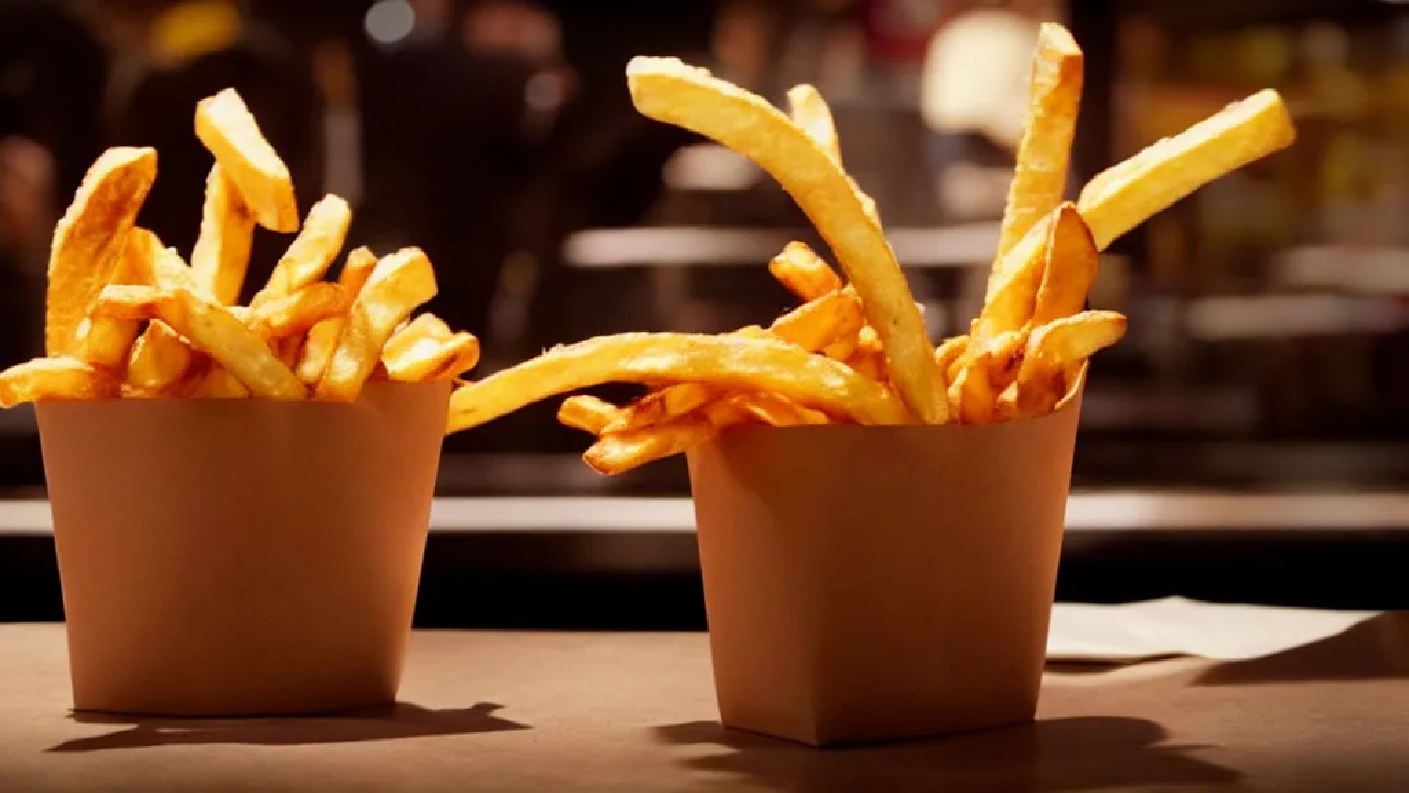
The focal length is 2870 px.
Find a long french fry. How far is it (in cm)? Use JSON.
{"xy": [813, 196], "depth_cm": 62.0}
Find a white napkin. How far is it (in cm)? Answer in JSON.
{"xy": [1185, 631], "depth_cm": 77.4}
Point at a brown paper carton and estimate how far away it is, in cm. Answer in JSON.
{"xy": [240, 548], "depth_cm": 65.8}
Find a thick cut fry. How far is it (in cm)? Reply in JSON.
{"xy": [681, 366], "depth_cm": 61.0}
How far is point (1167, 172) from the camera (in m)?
0.644
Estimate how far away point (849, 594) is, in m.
0.620
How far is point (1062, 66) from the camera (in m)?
0.652
